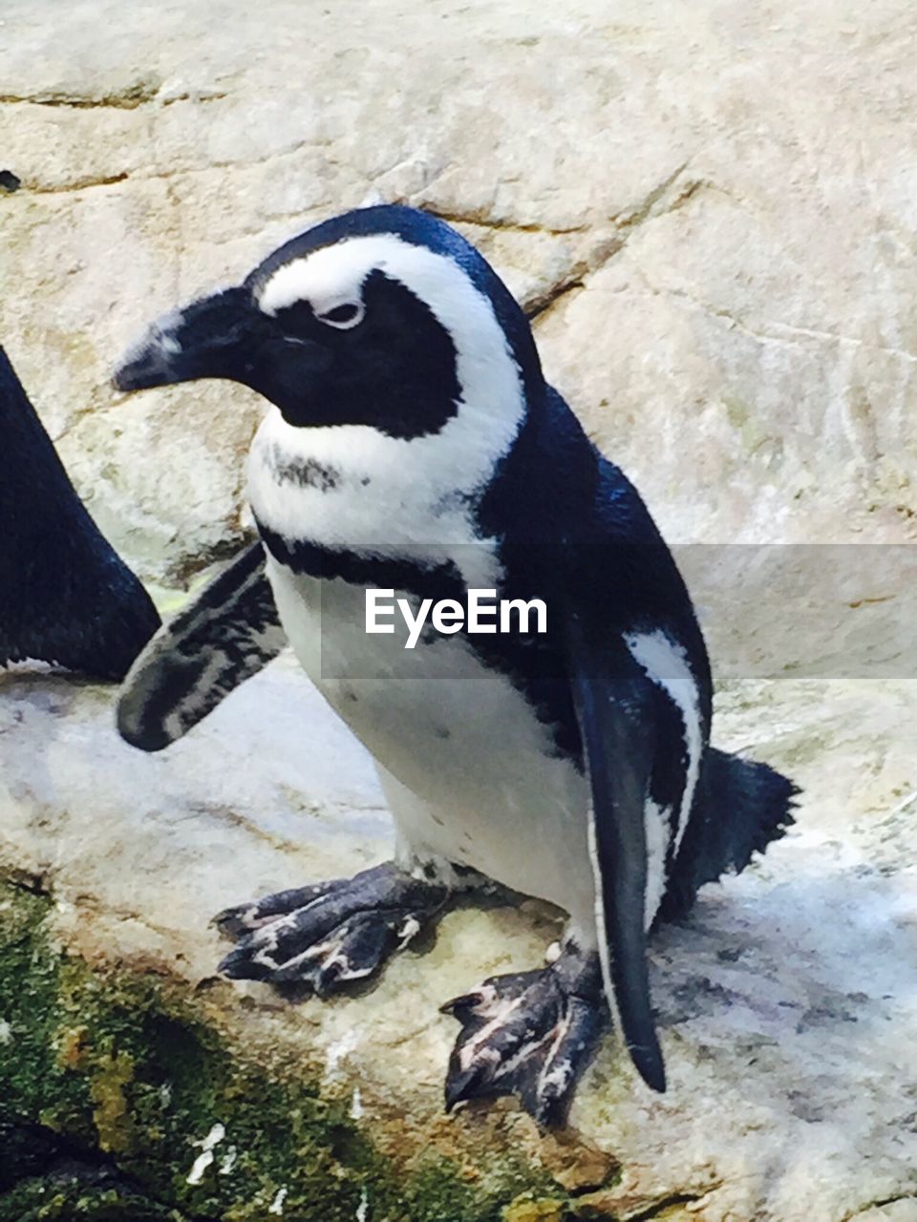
How far away does the penguin seen at <453, 711> sit from the point where this was shot?
(A) 482 millimetres
(B) 689 millimetres
(C) 337 millimetres
(D) 985 millimetres
=> D
Can you estimate how wide the penguin seen at <453, 711> actually is?
(A) 118 millimetres
(B) 230 millimetres
=> B
